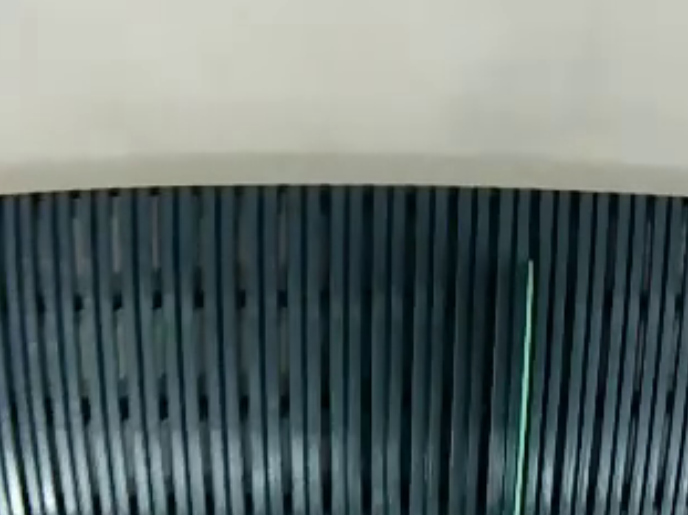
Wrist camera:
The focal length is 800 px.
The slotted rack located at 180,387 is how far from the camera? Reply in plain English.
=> About 30.0cm.
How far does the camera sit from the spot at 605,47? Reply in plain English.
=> Maybe 31.1cm.
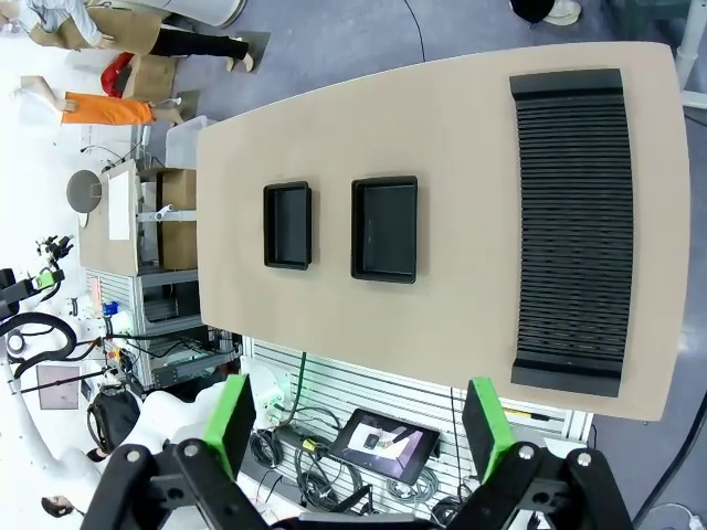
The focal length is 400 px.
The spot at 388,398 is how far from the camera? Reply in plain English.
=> About 94.8cm.
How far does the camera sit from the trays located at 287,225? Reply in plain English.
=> Maybe 89.9cm.
